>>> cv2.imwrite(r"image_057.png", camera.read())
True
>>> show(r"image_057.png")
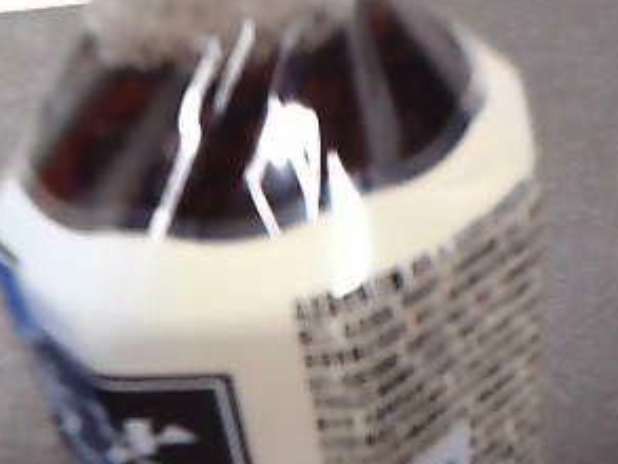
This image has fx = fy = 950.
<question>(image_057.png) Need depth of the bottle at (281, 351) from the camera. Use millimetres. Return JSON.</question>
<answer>{"estimate_mm": 74}</answer>
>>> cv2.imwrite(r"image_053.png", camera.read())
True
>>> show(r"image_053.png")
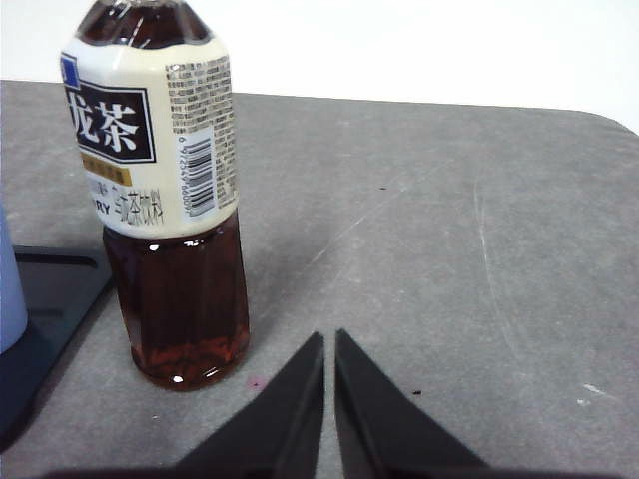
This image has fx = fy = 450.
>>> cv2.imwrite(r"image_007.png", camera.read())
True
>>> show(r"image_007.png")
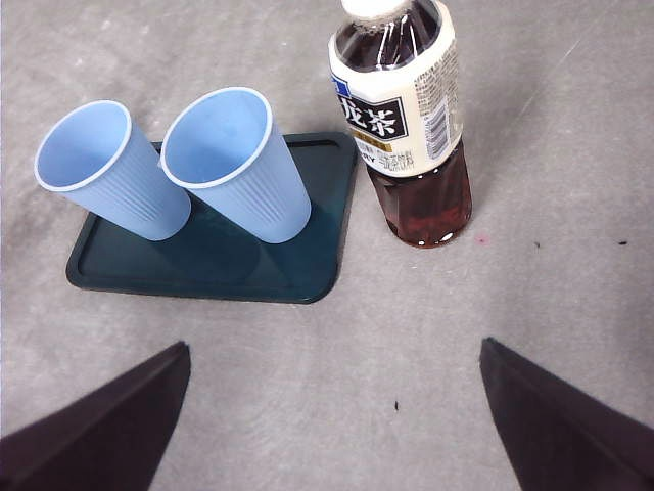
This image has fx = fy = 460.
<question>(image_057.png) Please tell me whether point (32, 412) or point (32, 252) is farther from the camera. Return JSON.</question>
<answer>{"estimate": "point (32, 412)"}</answer>
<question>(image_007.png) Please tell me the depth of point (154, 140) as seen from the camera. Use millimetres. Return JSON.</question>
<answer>{"estimate_mm": 492}</answer>
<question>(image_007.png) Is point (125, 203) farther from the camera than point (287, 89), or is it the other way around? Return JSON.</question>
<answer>{"estimate": "point (287, 89)"}</answer>
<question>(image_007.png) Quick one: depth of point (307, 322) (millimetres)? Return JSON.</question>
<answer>{"estimate_mm": 350}</answer>
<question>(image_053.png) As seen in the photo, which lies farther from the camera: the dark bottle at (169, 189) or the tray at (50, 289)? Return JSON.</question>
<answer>{"estimate": "tray"}</answer>
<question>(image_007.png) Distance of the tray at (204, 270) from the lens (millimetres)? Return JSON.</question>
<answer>{"estimate_mm": 393}</answer>
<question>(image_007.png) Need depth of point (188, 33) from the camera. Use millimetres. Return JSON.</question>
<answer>{"estimate_mm": 559}</answer>
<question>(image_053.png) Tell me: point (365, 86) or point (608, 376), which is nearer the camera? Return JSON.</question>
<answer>{"estimate": "point (608, 376)"}</answer>
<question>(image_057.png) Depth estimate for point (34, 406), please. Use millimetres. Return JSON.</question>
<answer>{"estimate_mm": 323}</answer>
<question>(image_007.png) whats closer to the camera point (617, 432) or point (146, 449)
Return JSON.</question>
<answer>{"estimate": "point (617, 432)"}</answer>
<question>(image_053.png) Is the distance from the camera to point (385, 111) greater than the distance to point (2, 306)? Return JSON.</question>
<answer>{"estimate": true}</answer>
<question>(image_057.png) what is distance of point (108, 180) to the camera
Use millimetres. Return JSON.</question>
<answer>{"estimate_mm": 83}</answer>
